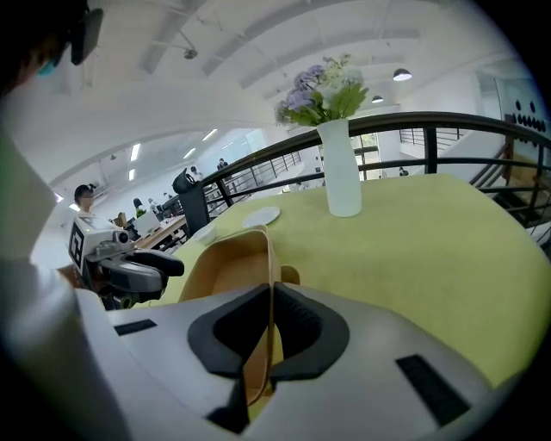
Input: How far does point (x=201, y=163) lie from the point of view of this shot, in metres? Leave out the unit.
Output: 4.713
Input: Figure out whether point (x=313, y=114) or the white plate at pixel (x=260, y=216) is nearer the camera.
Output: point (x=313, y=114)
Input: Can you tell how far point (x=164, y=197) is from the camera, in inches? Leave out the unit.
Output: 145.0
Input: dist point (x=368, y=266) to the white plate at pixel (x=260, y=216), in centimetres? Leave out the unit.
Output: 38.7
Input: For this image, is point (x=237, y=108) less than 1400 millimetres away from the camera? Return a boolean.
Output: false
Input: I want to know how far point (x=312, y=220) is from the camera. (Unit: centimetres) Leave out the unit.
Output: 36.5
